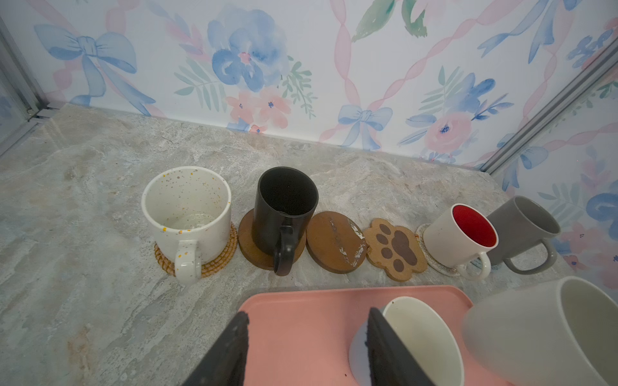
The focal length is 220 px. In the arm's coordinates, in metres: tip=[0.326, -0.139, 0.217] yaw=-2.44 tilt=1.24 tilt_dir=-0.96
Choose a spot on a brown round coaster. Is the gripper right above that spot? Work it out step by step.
Brown round coaster: pixel (215, 264)
Where the gripper would land: (257, 377)
Error right in the picture ≈ -0.074 m
Error up in the picture ≈ 0.114 m
Picture right, in the arm's axes = (cos(yaw), sin(yaw)) = (cos(-2.44), sin(-2.44)) = (-0.764, -0.645)
Picture up, in the arm's axes = (-sin(yaw), cos(yaw)) = (0.645, -0.764)
Move = error right * picture right + error up * picture up = -0.074 * (-0.764, -0.645) + 0.114 * (0.645, -0.764) = (0.130, -0.039) m
Target = tip + move = (0.326, -0.139) + (0.130, -0.039) = (0.456, -0.178) m
Length of the move = sqrt(0.130^2 + (-0.039)^2) = 0.136 m
Lined up (within 0.02 m)? 0.136 >= 0.02, so no
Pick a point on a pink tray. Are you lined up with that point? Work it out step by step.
Pink tray: pixel (303, 326)
Where the gripper would land: (257, 377)
Error right in the picture ≈ 0.052 m
Error up in the picture ≈ 0.050 m
Picture right, in the arm's axes = (cos(yaw), sin(yaw)) = (cos(-2.44), sin(-2.44)) = (-0.764, -0.645)
Picture up, in the arm's axes = (-sin(yaw), cos(yaw)) = (0.645, -0.764)
Move = error right * picture right + error up * picture up = 0.052 * (-0.764, -0.645) + 0.050 * (0.645, -0.764) = (-0.007, -0.072) m
Target = tip + move = (0.326, -0.139) + (-0.007, -0.072) = (0.319, -0.211) m
Length of the move = sqrt((-0.007)^2 + (-0.072)^2) = 0.072 m
Lined up (within 0.02 m)? 0.072 >= 0.02, so no
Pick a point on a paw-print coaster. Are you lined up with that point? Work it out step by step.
Paw-print coaster: pixel (396, 253)
Where the gripper would land: (257, 377)
Error right in the picture ≈ 0.223 m
Error up in the picture ≈ 0.169 m
Picture right, in the arm's axes = (cos(yaw), sin(yaw)) = (cos(-2.44), sin(-2.44)) = (-0.764, -0.645)
Picture up, in the arm's axes = (-sin(yaw), cos(yaw)) = (0.645, -0.764)
Move = error right * picture right + error up * picture up = 0.223 * (-0.764, -0.645) + 0.169 * (0.645, -0.764) = (-0.061, -0.273) m
Target = tip + move = (0.326, -0.139) + (-0.061, -0.273) = (0.265, -0.412) m
Length of the move = sqrt((-0.061)^2 + (-0.273)^2) = 0.280 m
Lined up (within 0.02 m)? 0.280 >= 0.02, so no
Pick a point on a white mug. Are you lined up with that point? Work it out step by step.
White mug: pixel (460, 237)
Where the gripper would land: (257, 377)
Error right in the picture ≈ 0.300 m
Error up in the picture ≈ 0.171 m
Picture right, in the arm's axes = (cos(yaw), sin(yaw)) = (cos(-2.44), sin(-2.44)) = (-0.764, -0.645)
Picture up, in the arm's axes = (-sin(yaw), cos(yaw)) = (0.645, -0.764)
Move = error right * picture right + error up * picture up = 0.300 * (-0.764, -0.645) + 0.171 * (0.645, -0.764) = (-0.119, -0.324) m
Target = tip + move = (0.326, -0.139) + (-0.119, -0.324) = (0.207, -0.463) m
Length of the move = sqrt((-0.119)^2 + (-0.324)^2) = 0.345 m
Lined up (within 0.02 m)? 0.345 >= 0.02, so no
